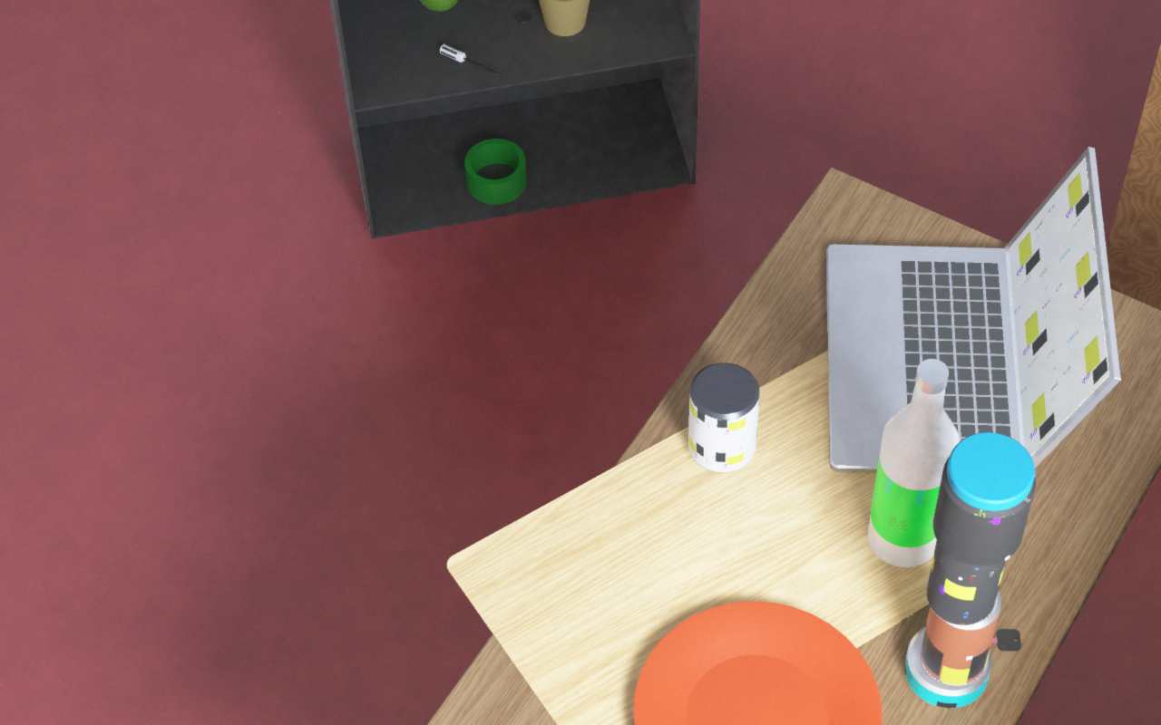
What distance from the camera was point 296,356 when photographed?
10.971ft

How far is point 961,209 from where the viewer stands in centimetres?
348.1

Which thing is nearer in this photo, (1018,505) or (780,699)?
(1018,505)

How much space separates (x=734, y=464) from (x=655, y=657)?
253 mm

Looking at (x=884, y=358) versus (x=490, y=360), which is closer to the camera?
(x=884, y=358)

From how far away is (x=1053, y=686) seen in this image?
2.99m

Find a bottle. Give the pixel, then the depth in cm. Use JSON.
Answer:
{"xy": [912, 472], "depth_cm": 220.3}

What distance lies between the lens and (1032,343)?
245.1cm

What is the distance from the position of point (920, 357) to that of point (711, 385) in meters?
0.28

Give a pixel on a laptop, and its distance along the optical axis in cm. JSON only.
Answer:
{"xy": [981, 323], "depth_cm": 251.7}

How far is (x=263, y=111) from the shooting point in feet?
11.94

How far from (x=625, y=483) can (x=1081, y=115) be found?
1.50 metres

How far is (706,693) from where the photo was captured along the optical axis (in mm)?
2260

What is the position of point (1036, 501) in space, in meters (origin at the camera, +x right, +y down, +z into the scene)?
(0.491, 0.150, 2.393)

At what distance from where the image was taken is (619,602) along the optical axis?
233.0 centimetres

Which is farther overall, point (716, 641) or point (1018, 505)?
point (716, 641)

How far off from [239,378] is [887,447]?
4.529 ft

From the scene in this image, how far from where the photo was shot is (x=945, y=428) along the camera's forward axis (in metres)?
2.18

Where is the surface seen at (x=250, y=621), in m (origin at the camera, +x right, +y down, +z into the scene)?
(-0.456, 0.358, 3.077)
